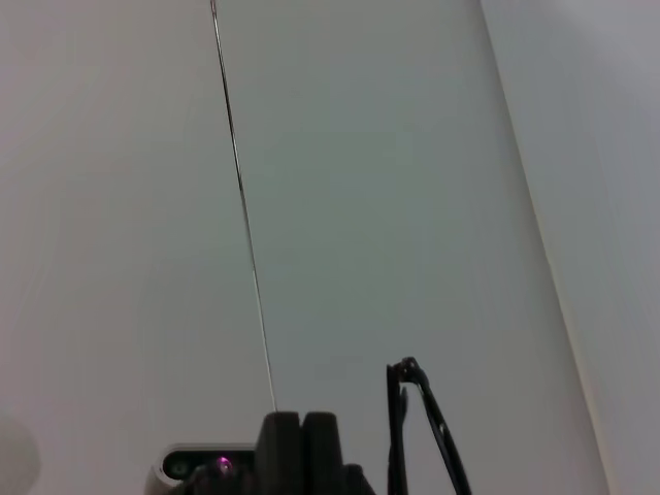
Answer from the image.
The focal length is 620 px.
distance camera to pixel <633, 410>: 738 millimetres
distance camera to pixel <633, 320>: 724 millimetres
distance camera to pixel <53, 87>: 783 millimetres
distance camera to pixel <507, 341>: 812 millimetres
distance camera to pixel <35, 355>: 705 millimetres
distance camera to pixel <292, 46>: 854 millimetres
